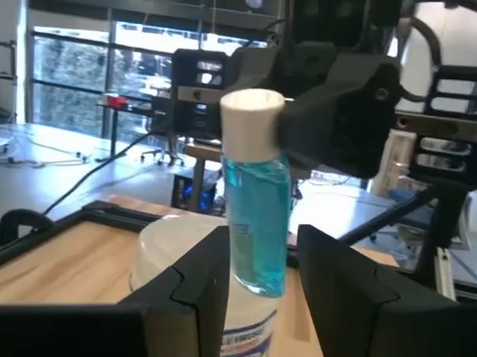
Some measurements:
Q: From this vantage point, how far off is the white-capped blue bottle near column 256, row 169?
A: 5 in.
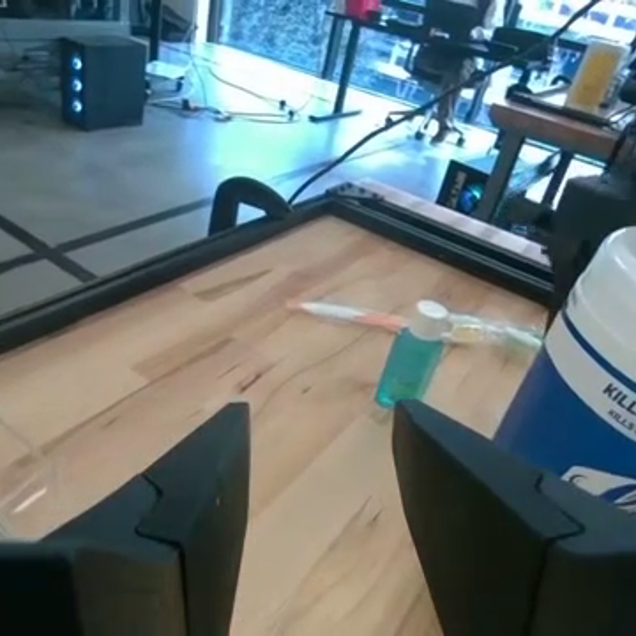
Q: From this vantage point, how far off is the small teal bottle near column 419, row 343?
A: 16 in.
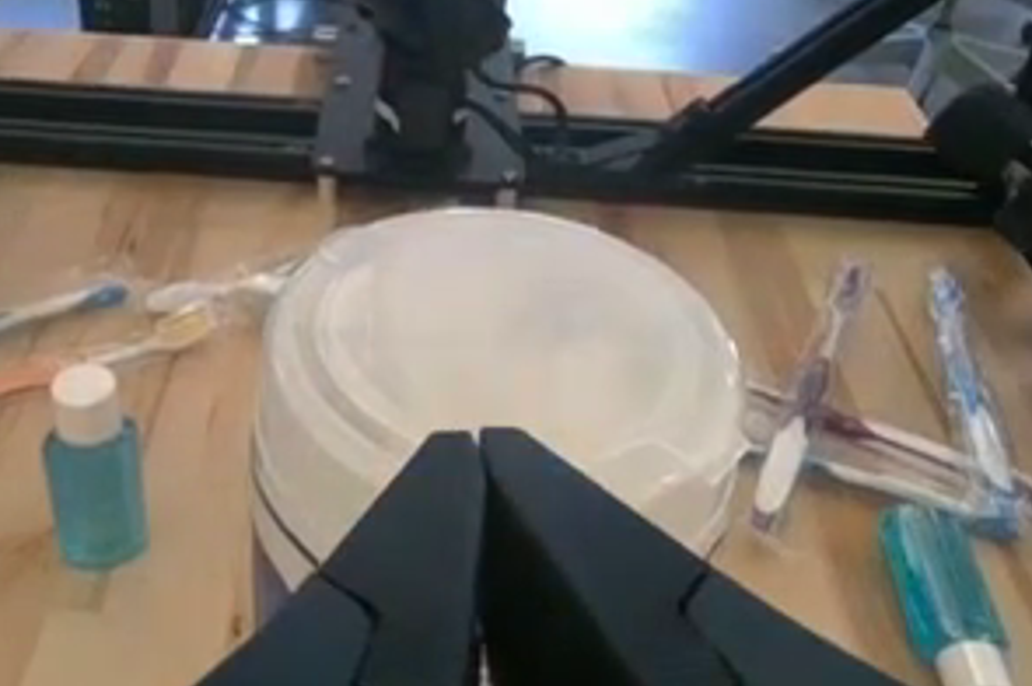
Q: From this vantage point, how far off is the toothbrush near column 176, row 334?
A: 22 in.
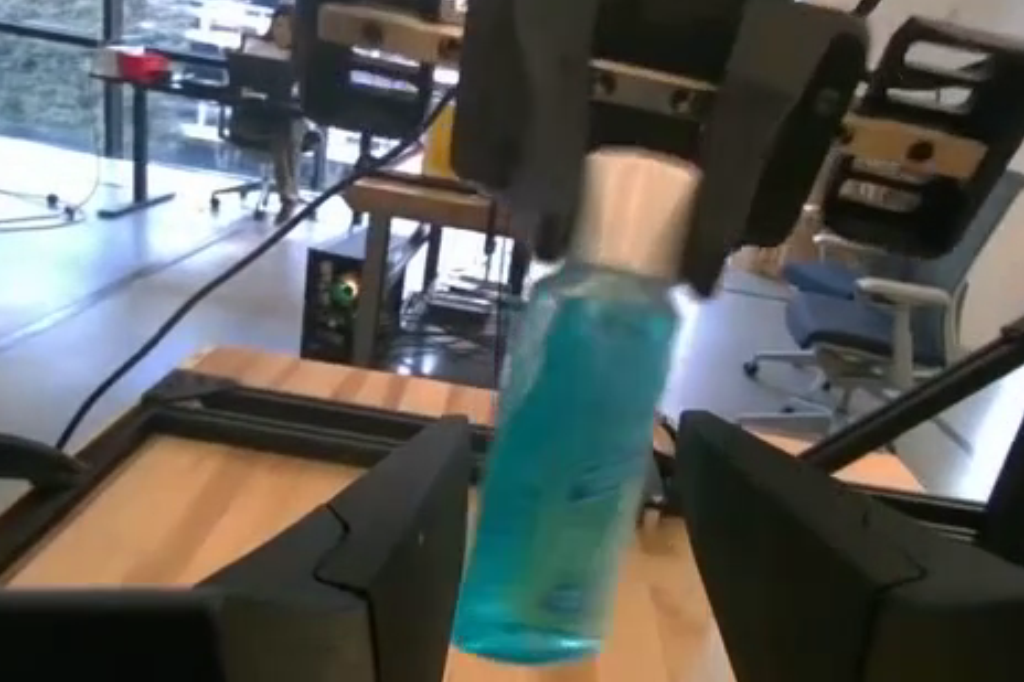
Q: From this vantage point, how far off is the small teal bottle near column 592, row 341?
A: 4 in.
